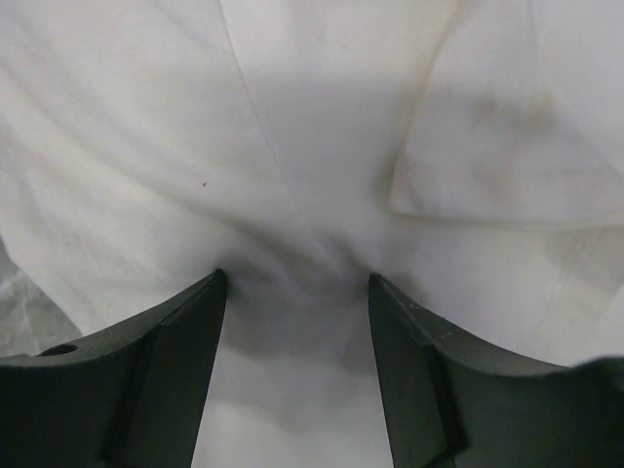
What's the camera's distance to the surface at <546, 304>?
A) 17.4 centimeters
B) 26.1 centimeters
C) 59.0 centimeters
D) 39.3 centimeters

A) 17.4 centimeters

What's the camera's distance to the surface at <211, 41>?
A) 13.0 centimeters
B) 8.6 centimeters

A) 13.0 centimeters

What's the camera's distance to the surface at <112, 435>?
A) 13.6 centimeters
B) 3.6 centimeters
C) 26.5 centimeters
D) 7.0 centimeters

D) 7.0 centimeters

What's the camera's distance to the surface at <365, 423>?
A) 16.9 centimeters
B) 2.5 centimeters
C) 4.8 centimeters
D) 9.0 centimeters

A) 16.9 centimeters

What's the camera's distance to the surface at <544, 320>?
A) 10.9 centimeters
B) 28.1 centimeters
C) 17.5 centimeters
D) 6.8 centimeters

C) 17.5 centimeters

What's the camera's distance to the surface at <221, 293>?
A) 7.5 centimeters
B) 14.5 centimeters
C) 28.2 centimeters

B) 14.5 centimeters

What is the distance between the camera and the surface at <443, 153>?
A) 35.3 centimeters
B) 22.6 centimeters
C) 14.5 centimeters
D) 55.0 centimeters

C) 14.5 centimeters

